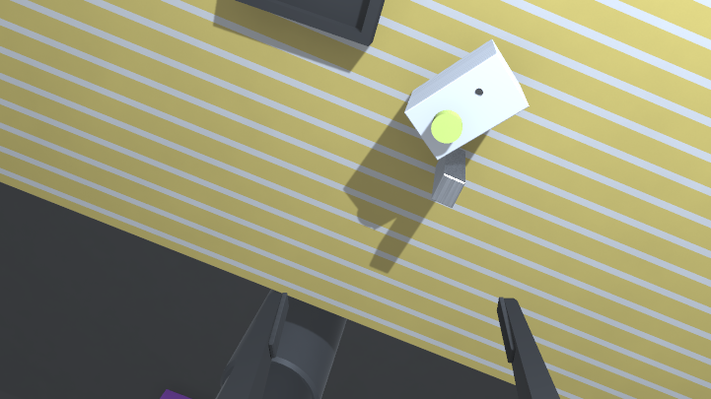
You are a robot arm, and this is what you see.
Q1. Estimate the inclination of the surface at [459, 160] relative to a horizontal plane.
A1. around 90°

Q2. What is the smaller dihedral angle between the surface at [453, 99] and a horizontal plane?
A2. around 0°

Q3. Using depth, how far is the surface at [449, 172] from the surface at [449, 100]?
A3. around 5 centimeters

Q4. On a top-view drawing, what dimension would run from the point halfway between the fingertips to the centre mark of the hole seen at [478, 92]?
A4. around 4 centimeters

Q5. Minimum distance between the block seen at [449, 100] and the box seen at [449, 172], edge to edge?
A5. around 1 centimeter

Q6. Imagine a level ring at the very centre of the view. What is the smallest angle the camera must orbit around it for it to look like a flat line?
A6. around 61°

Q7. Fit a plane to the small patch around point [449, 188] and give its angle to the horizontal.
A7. around 0°

